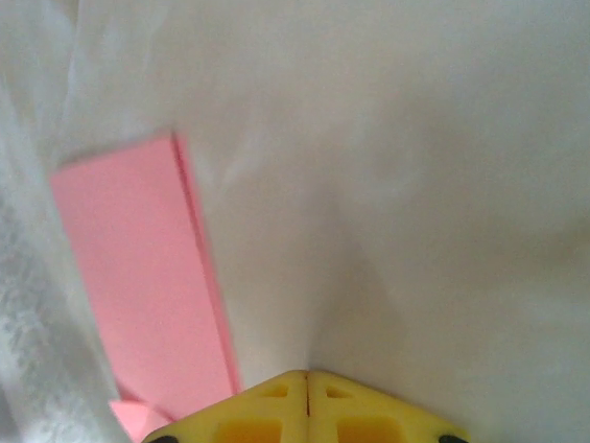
is the spot at 144,46 closer than 0.04 meters to the camera -> No
Compute the depth of the spot at 425,321 in camera coordinates. Tell me briefly. -> Looking through the camera, the spot at 425,321 is about 0.068 meters away.
How far is the spot at 299,365 from me, looking through this camera? Tell me briefly. -> The spot at 299,365 has a depth from the camera of 0.095 meters.
Say the depth of the spot at 542,438. Tell me briefly. -> In this image, the depth of the spot at 542,438 is roughly 0.059 meters.
Estimate depth: the spot at 516,433. Tell me briefly. -> The spot at 516,433 appears at a camera distance of 0.061 meters.
